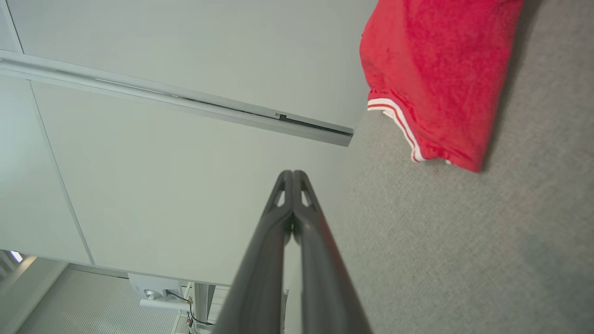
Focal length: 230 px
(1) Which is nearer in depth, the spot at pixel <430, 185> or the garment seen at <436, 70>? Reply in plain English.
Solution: The spot at pixel <430, 185> and the garment seen at <436, 70> differ in depth, and the closer of them is the garment seen at <436, 70>.
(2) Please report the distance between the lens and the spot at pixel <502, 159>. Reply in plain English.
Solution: The image puts the spot at pixel <502, 159> at a depth of 5.7 inches.
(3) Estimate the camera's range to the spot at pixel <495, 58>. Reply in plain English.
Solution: The distance from the camera to the spot at pixel <495, 58> comes out to 5.6 inches.
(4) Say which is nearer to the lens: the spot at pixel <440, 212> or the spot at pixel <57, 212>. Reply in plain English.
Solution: Comparing the spot at pixel <440, 212> and the spot at pixel <57, 212>, the smaller distance from the camera belongs to the spot at pixel <440, 212>.
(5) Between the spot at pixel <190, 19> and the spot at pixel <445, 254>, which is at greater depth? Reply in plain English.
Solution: In this photo, of the spot at pixel <190, 19> and the spot at pixel <445, 254>, the more distant one is the spot at pixel <190, 19>.
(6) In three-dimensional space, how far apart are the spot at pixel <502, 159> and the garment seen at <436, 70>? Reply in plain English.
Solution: Between the spot at pixel <502, 159> and the garment seen at <436, 70>, the distance is 3.1 inches.
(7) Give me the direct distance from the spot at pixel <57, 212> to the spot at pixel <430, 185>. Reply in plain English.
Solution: Between the spot at pixel <57, 212> and the spot at pixel <430, 185>, the distance is 53.8 inches.
